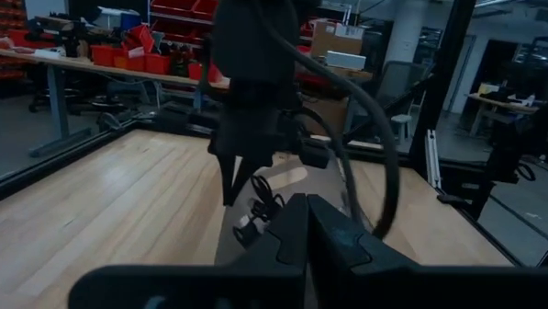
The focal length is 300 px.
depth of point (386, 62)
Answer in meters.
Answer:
Somewhere near 3.09 meters.
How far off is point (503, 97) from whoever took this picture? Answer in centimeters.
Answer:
442 centimeters from the camera.
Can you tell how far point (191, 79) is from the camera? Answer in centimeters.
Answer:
Roughly 237 centimeters.
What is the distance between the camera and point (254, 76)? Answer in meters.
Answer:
0.24 meters from the camera.
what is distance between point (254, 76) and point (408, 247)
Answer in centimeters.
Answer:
Around 36 centimeters, point to point.
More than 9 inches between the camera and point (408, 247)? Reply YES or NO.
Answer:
YES
